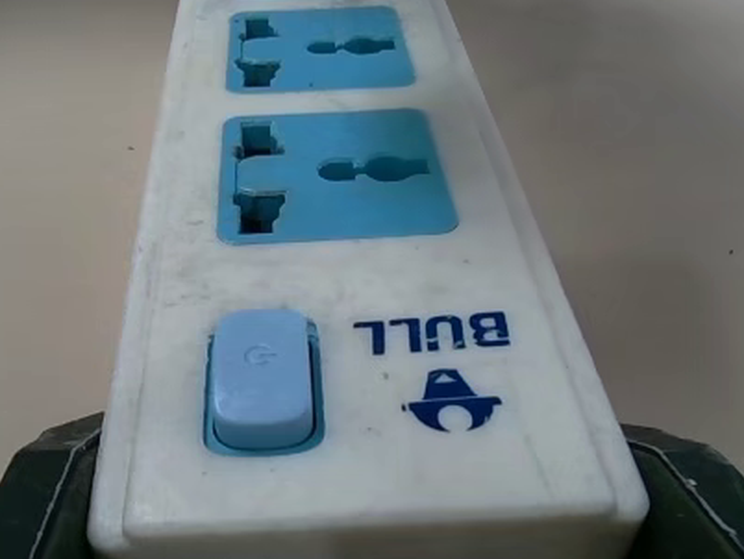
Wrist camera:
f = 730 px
[request] How wide does the hand have to open to take the blue switch at (260, 397) (cm)?
[reply] roughly 1.0 cm
